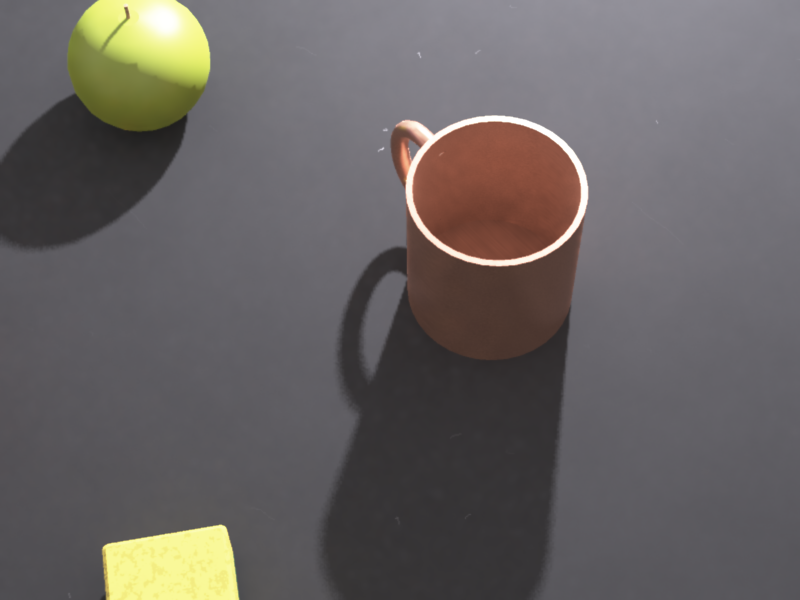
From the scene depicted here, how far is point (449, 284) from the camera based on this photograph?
785mm

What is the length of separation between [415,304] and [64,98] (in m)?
0.260

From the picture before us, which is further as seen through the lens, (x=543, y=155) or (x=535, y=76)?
(x=535, y=76)

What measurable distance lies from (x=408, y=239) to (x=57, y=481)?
0.220 meters

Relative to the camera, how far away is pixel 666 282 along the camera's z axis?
0.863 meters

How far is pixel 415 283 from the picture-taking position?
2.695 feet

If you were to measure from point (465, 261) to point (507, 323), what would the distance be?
0.200ft

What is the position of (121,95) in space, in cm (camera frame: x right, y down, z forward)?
(-15.5, -11.4, 86.8)

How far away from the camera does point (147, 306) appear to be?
859mm

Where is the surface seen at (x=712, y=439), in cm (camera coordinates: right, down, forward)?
(16.3, 7.3, 81.4)

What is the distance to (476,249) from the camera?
0.871 meters

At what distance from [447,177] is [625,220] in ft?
0.382

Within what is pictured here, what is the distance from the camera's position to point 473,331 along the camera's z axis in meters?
0.816

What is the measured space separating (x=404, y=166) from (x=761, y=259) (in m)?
0.206

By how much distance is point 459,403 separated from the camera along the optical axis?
2.712 ft

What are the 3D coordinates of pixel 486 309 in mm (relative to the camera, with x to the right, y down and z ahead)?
(44, 5, 794)

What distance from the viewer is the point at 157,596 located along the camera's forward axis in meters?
0.737

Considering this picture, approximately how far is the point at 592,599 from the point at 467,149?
0.239 meters

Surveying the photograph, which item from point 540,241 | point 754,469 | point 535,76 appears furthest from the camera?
point 535,76

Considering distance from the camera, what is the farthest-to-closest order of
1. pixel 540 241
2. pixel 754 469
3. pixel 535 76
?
pixel 535 76
pixel 540 241
pixel 754 469

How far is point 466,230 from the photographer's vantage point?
877 mm

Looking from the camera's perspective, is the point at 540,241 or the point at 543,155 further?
the point at 540,241
